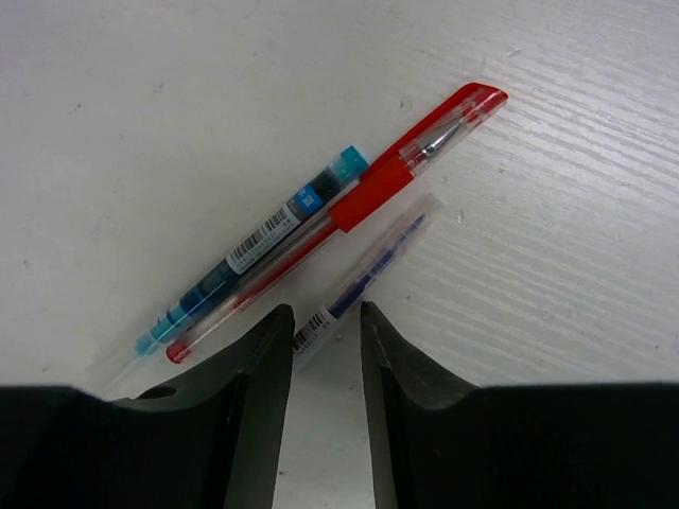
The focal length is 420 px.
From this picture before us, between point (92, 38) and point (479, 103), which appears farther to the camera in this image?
point (92, 38)

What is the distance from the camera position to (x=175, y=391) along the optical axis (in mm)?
74

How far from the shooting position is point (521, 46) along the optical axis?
12.9 cm

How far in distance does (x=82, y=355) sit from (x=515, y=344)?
0.558 feet

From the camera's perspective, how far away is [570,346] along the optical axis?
0.14 meters

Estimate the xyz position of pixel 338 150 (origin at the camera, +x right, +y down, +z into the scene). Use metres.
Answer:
(-0.001, -0.037, 0.143)

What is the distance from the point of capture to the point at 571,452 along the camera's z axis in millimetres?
31

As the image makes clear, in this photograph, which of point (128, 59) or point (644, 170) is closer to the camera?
point (644, 170)

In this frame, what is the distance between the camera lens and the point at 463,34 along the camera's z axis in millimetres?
131

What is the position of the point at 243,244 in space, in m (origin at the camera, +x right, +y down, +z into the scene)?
(-0.034, -0.005, 0.147)

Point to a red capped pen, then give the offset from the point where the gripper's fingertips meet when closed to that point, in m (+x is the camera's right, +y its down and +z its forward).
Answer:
(371,186), offset (0.015, -0.042, -0.012)

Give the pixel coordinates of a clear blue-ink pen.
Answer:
[366, 278]

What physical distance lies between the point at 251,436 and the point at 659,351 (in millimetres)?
134

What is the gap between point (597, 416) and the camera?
0.105ft

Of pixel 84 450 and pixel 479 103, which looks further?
pixel 479 103

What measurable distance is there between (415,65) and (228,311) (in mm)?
108

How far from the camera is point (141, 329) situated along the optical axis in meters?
0.17

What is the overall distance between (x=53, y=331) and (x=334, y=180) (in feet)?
0.44

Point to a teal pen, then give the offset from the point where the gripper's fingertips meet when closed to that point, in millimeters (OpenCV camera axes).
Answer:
(266, 239), offset (-20, -25, -6)

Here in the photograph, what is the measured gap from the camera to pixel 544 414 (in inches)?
1.27
